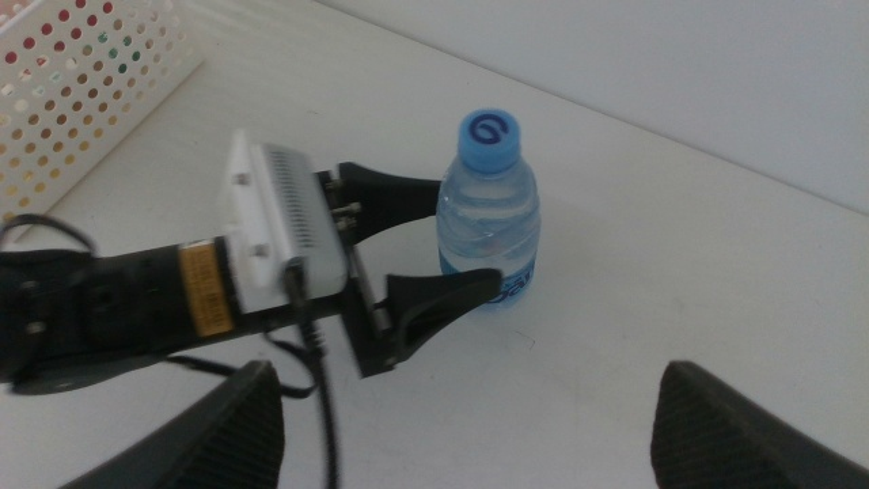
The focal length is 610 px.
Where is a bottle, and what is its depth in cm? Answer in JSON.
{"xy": [486, 198], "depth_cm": 33.6}
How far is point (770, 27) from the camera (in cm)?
38.8
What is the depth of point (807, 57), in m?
0.39
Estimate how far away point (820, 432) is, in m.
0.39
